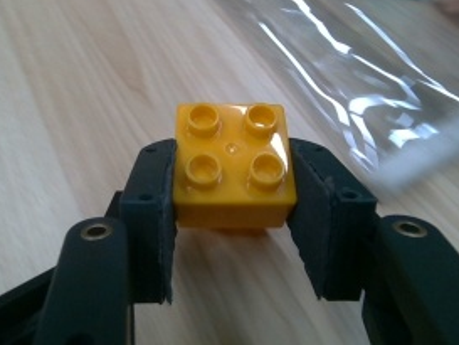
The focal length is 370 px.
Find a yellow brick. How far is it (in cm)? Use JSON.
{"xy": [232, 184], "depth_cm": 8.2}
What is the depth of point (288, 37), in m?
0.17
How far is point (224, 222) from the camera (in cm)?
8.6
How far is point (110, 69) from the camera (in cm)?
15.4
